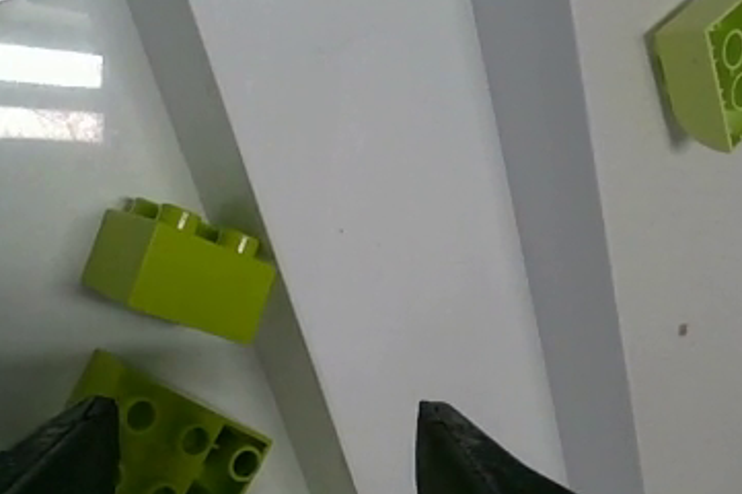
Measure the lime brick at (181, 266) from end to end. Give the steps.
Real size ~ 4.2 cm
Opposite edges: (98, 237), (268, 297)
Size in pixels = sqrt((268 - 98)**2 + (297 - 237)**2) = 180 px
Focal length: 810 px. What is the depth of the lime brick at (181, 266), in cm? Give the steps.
Distance from the camera = focal length * real size / size in pixels = 810 * 4.2 / 180 = 18.9 cm
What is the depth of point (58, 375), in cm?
19.5
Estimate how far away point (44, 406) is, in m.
0.195
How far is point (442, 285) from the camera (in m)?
0.254
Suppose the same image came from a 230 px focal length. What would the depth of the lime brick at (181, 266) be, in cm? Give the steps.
Distance from the camera = focal length * real size / size in pixels = 230 * 4.2 / 180 = 5.4 cm
